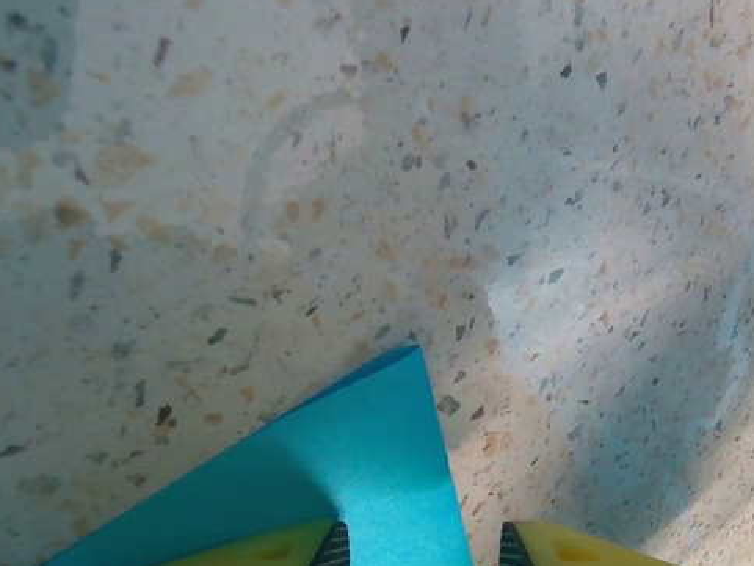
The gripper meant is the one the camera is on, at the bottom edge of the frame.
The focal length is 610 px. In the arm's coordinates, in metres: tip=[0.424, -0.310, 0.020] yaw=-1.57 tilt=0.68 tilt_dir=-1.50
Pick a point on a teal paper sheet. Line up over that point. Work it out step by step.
Teal paper sheet: pixel (358, 455)
Going straight down, the gripper lands at: (392, 519)
Offset right in the image ~ -0.006 m
Offset up in the image ~ 0.016 m
Image right, in the arm's axes = (cos(yaw), sin(yaw)) = (cos(-1.57), sin(-1.57)) = (0.001, -1.000)
Image up, in the arm's axes = (-sin(yaw), cos(yaw)) = (1.000, 0.001)
Move = offset right * image right + offset up * image up = -0.006 * (0.001, -1.000) + 0.016 * (1.000, 0.001) = (0.016, 0.006) m
Goal = tip + move = (0.424, -0.310) + (0.016, 0.006) = (0.440, -0.304) m
Distance to move = sqrt(0.016**2 + 0.006**2) = 0.017 m
Lined up to begin with (within 0.02 m)? 0.017 < 0.02, so yes
